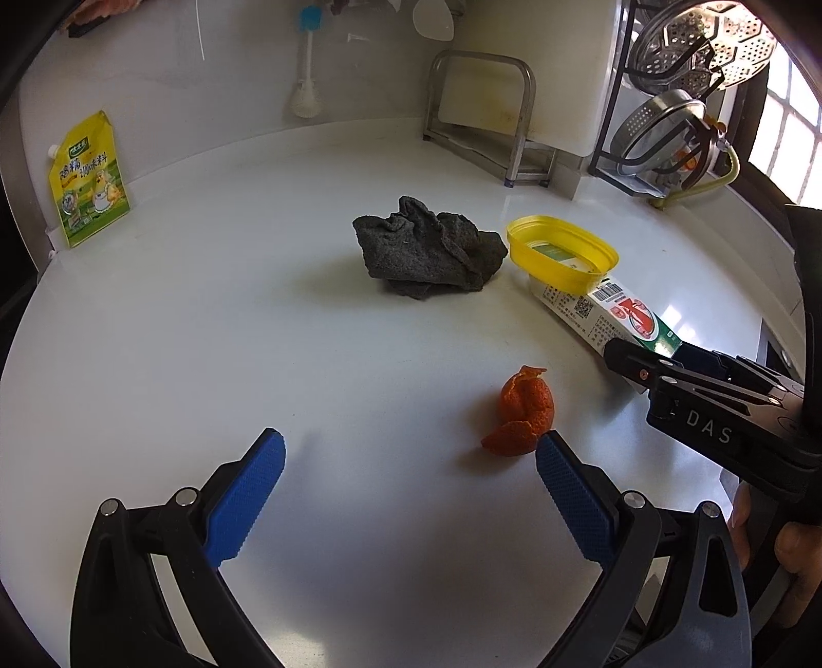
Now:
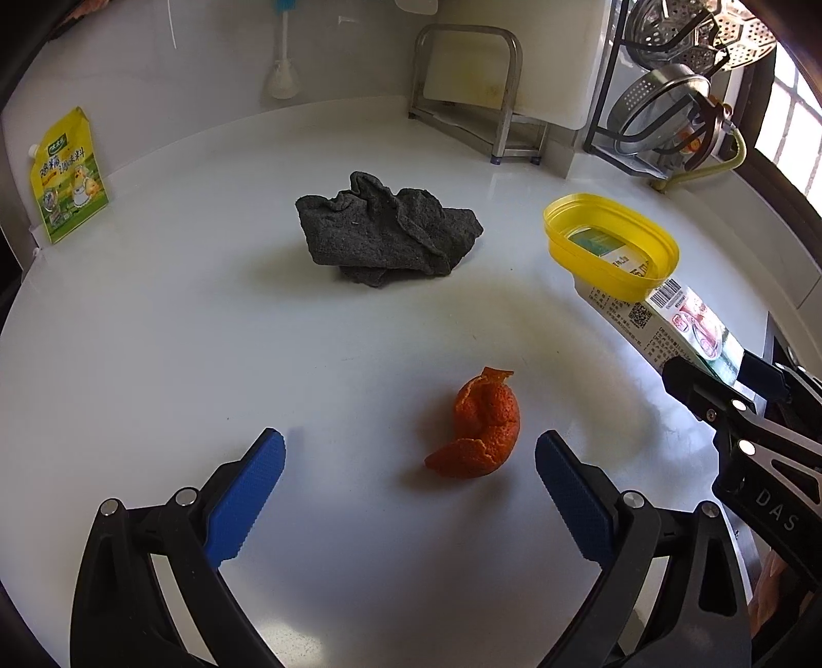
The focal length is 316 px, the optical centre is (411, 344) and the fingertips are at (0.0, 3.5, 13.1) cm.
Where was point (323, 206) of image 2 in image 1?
[380, 226]
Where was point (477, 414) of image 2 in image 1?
[521, 403]
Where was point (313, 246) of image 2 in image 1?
[370, 261]
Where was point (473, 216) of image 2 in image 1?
[499, 238]
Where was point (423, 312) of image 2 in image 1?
[462, 321]
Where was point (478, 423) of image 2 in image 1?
[522, 409]
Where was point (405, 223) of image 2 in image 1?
[448, 244]
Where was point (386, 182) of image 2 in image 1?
[428, 206]
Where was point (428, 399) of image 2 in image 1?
[471, 396]
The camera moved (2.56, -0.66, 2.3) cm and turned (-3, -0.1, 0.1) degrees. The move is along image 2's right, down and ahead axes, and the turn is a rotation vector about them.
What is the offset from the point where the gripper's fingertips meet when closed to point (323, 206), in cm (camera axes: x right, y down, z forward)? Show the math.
In image 1: (380, 226)
Lens distortion: too large to triangulate
Estimated depth ≈ 13.9 cm
Right of the camera ≈ -4.3 cm
Down from the camera ≈ -6.7 cm
Offset = (right, down, depth) - fingertips = (-4.3, -6.7, 13.9) - (0.0, 3.5, 13.1) = (-4.3, -10.2, 0.8) cm
If I closed now, would that point be between the fingertips? no
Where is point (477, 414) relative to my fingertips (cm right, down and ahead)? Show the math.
In image 1: (521, 403)
Lens distortion: too large to triangulate
Estimated depth ≈ 11.4 cm
Right of the camera = (x - centre x) · depth / focal length = (477 - 411) · 11.4 / 316 = 2.4 cm
Down from the camera = (y - centre y) · depth / focal length = (414 - 344) · 11.4 / 316 = 2.5 cm
Offset = (right, down, depth) - fingertips = (2.4, 2.5, 11.4) - (0.0, 3.5, 13.1) = (2.4, -1.0, -1.7) cm
If I closed now, would that point be between the fingertips? maybe
